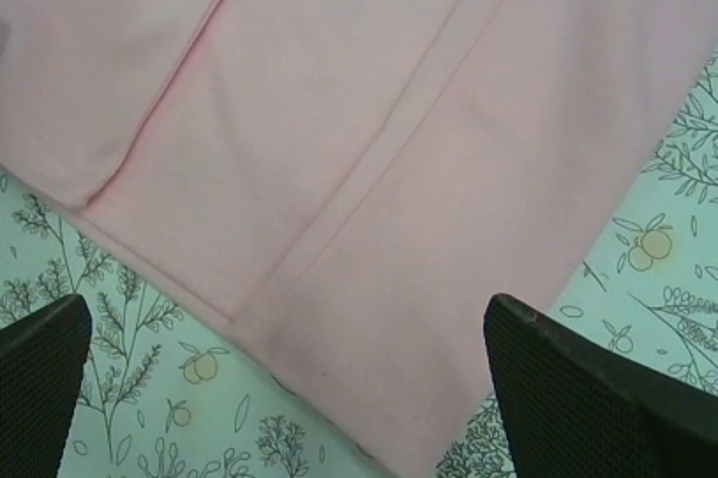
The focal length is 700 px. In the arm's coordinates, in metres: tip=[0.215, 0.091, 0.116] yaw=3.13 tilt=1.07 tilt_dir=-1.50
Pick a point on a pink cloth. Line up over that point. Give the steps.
Pink cloth: at (344, 57)
Where the gripper would land: (333, 329)
Error right in the picture ≈ 0.006 m
Error up in the picture ≈ 0.104 m
Picture right, in the arm's axes = (cos(yaw), sin(yaw)) = (cos(3.13), sin(3.13)) = (-1.000, 0.012)
Picture up, in the arm's axes = (-sin(yaw), cos(yaw)) = (-0.012, -1.000)
Move = error right · picture right + error up · picture up = 0.006 · (-1.000, 0.012) + 0.104 · (-0.012, -1.000) = (-0.007, -0.104) m
Goal = tip + move = (0.215, 0.091) + (-0.007, -0.104) = (0.208, -0.013) m
Distance to move = √((-0.007)² + (-0.104)²) = 0.104 m
Lined up already (within 0.02 m)? 0.104 ≥ 0.02, so no
